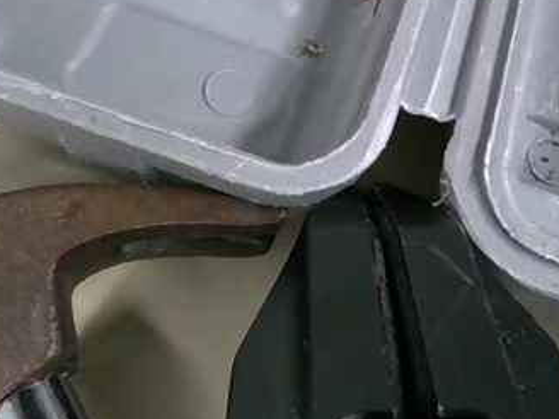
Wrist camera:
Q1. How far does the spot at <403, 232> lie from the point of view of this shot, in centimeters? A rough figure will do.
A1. 8 centimeters

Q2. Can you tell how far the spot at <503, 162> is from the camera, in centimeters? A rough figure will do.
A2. 8 centimeters

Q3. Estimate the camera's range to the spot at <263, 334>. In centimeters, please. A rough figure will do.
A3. 7 centimeters

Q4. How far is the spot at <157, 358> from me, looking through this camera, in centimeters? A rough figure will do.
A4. 10 centimeters

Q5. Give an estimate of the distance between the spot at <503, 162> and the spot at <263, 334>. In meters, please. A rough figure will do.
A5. 0.04 meters

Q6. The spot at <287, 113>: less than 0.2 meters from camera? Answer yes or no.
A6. Yes

